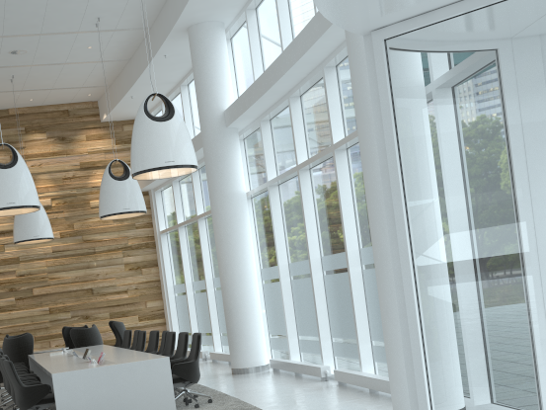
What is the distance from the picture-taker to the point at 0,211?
12.8 m

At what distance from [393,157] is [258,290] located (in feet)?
31.0

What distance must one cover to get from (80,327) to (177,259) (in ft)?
9.93

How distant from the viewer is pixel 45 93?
20869mm

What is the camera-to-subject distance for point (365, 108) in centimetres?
848

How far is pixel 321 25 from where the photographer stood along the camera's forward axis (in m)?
10.7

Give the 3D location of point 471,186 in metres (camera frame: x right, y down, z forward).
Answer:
(1.29, -0.11, 5.96)

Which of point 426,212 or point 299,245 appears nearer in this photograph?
point 426,212

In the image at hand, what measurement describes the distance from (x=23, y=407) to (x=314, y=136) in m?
5.66

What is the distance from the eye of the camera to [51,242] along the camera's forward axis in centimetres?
2166

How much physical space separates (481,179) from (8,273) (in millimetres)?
17352

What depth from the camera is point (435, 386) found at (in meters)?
6.09

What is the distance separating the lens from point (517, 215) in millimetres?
5777

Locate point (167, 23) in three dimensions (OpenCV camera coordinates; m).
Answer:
(-1.90, -3.22, 16.04)

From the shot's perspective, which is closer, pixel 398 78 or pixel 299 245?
pixel 398 78

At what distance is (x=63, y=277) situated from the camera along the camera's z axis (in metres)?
21.6

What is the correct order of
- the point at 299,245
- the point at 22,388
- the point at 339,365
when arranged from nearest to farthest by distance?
the point at 22,388 < the point at 339,365 < the point at 299,245

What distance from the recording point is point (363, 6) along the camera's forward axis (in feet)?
18.9

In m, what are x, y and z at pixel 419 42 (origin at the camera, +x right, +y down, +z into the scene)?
(0.97, -1.07, 6.19)

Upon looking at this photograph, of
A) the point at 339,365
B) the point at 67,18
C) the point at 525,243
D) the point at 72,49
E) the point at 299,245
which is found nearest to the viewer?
the point at 525,243

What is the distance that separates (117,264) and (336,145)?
38.0 ft

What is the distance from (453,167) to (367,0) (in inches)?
48.7

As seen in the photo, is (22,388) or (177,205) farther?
(177,205)
